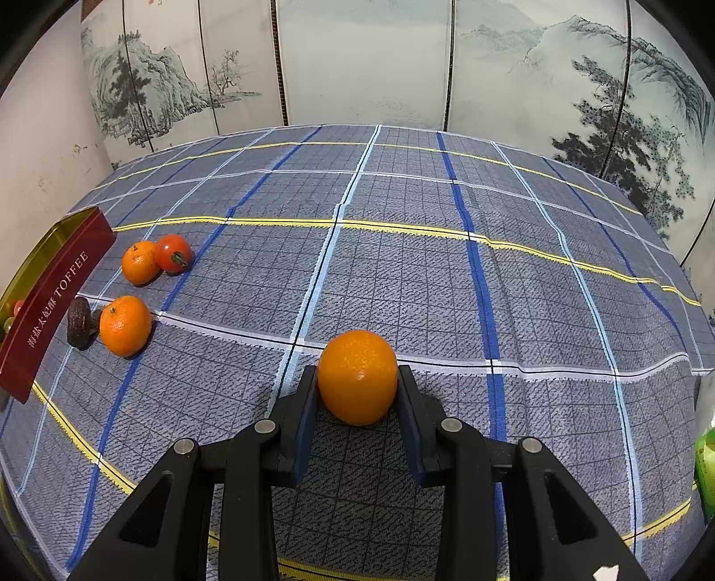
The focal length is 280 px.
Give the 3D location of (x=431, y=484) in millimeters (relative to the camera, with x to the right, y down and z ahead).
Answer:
(21, 51, 63)

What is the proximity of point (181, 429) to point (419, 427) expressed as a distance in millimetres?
117

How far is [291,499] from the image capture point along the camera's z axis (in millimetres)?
93

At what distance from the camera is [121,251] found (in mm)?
215

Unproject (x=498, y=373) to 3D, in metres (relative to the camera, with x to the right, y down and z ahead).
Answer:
(0.074, 0.036, 0.126)

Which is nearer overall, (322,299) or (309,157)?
(322,299)

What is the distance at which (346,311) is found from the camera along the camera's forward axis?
157mm

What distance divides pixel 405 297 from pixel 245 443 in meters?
0.12

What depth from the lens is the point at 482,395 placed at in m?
0.12

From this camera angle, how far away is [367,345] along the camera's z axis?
10.7cm

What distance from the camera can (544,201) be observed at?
251 millimetres

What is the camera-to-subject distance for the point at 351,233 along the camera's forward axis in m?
0.20

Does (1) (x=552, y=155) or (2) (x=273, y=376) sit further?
(1) (x=552, y=155)

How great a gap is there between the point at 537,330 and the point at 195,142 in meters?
0.71

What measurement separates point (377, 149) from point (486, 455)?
37.1 centimetres

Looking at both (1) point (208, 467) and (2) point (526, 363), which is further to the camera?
(2) point (526, 363)

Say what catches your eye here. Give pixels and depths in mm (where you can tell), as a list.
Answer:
- dark wrinkled fruit [79, 323]
- orange [358, 376]: 99 mm
- red tomato [173, 253]: 168 mm

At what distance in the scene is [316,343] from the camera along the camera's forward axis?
14.4 centimetres
